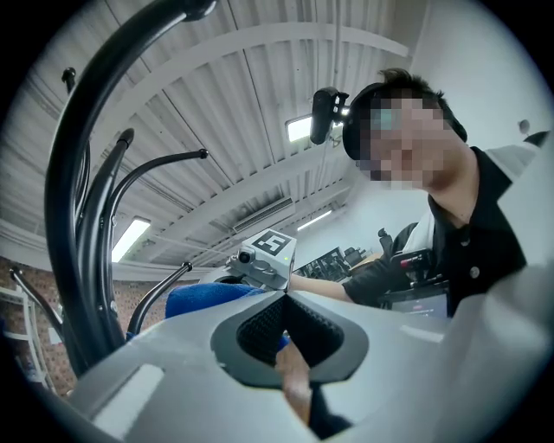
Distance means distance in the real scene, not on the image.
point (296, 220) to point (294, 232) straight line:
0.515 m
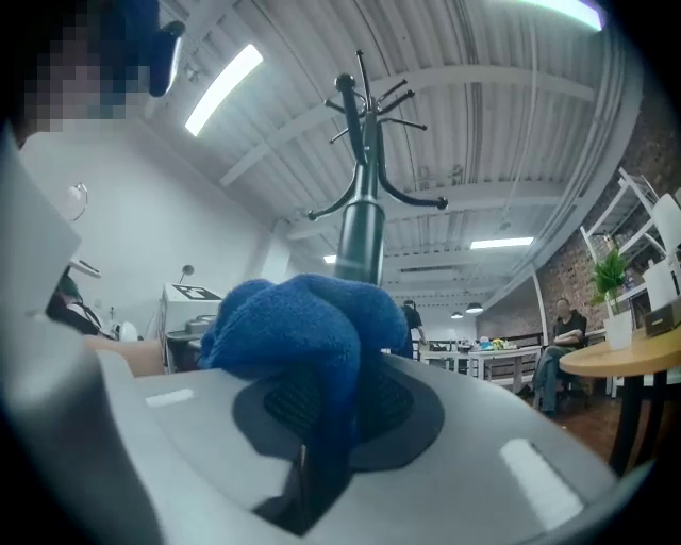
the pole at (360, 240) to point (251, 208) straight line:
3.247 m
